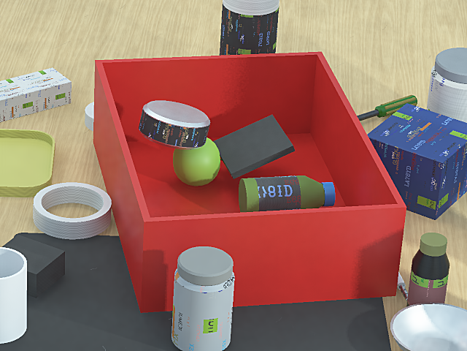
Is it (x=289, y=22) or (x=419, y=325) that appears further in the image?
(x=289, y=22)

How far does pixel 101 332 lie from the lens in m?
2.02

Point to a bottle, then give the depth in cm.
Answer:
(284,194), 221.7 cm

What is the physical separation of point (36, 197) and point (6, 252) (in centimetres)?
22.3

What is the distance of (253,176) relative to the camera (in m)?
2.33

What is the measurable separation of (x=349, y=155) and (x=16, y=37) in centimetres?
63.6

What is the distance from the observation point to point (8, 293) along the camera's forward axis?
1959 millimetres

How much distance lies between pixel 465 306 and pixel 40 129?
64.8 centimetres

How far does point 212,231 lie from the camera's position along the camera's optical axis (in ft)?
6.62

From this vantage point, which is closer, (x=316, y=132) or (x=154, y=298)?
(x=154, y=298)

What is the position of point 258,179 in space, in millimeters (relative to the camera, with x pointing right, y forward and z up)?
(31, 2226, -5)

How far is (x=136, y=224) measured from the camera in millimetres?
2048

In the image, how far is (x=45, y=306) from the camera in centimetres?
205.5

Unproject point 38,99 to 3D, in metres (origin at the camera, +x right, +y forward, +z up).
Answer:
(-0.263, 2.449, 0.103)

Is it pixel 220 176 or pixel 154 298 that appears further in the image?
pixel 220 176

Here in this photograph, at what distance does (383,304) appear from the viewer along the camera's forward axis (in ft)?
6.88

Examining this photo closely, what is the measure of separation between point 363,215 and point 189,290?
23.4 centimetres

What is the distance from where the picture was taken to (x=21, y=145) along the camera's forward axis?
2.37m
